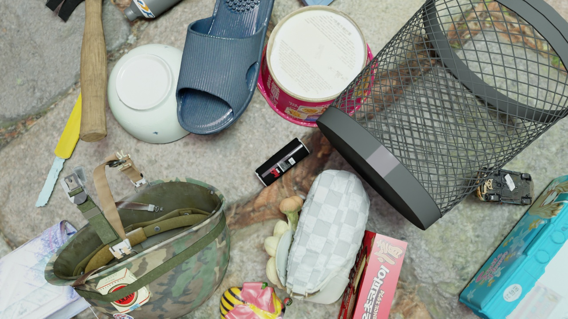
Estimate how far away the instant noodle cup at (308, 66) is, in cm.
58.6
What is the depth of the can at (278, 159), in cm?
59.4
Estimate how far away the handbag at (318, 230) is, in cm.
54.1
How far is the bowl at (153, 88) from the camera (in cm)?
60.2
